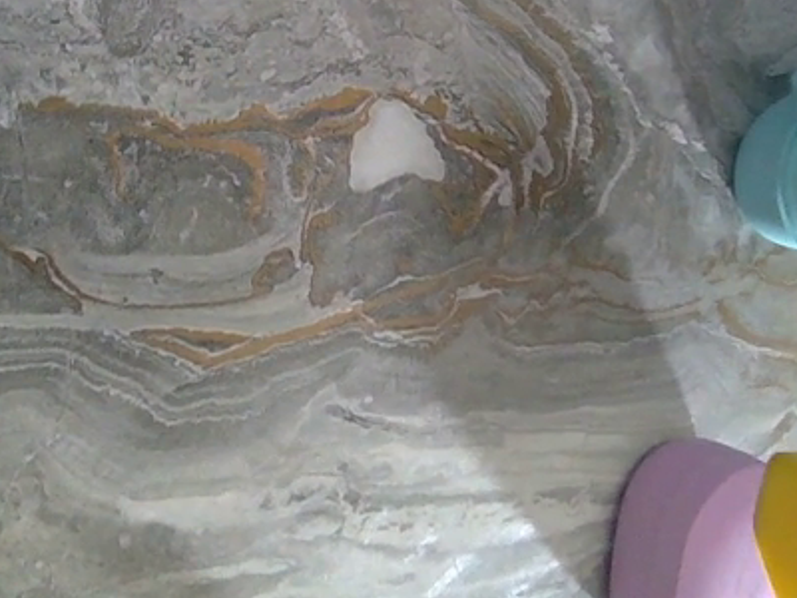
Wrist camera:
- Suppose you stand behind the camera facing the same way. Which shoulder, left or right, is the pink case near (690, 569) closer to?
- right
- In a left-to-right scan of the image, is the pink case near (690, 569) met before or after the midpoint?
- after
